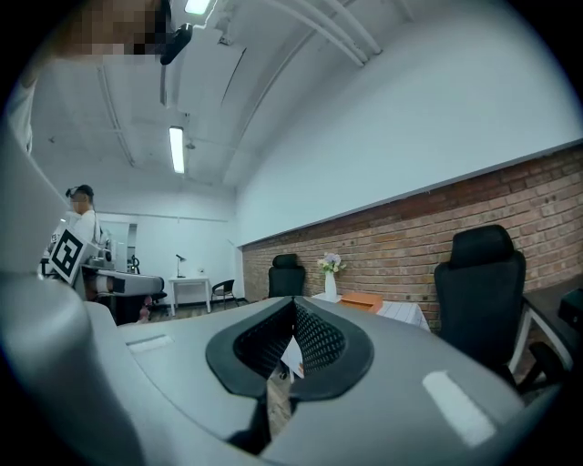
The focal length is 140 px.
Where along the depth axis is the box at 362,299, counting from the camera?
Close to 0.77 meters.

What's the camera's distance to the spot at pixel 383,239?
Maybe 0.85 meters.

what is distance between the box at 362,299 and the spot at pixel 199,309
I'd say 3.17 meters.

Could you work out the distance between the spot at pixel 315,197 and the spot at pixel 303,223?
Roughly 0.28 meters.

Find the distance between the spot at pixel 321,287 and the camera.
The depth is 1.28 meters.

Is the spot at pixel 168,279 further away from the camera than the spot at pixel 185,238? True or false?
false

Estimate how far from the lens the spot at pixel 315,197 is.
Depth: 1.21 meters.

